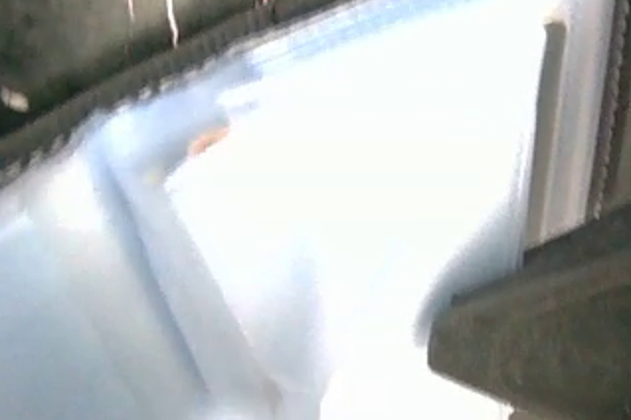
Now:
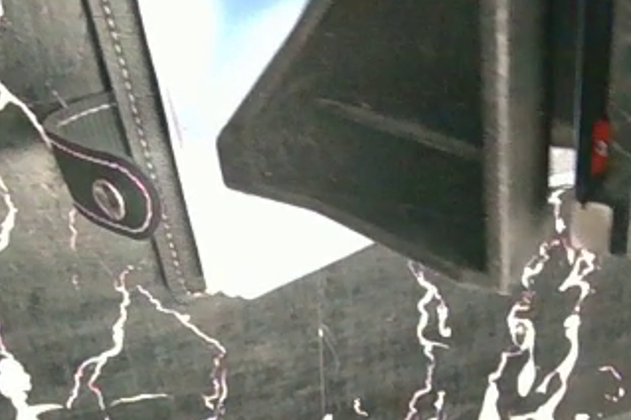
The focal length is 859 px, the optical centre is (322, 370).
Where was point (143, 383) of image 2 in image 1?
out of view
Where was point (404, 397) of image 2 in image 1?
out of view
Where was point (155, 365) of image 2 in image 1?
out of view
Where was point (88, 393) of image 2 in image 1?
out of view
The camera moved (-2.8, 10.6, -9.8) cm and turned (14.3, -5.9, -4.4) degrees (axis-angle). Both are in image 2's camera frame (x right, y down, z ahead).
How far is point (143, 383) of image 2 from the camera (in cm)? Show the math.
In image 1: out of view, so can't triangulate
Depth by eye: about 26.1 cm
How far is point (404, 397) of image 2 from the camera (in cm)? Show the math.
In image 1: out of view, so can't triangulate
Depth by eye: about 30.6 cm
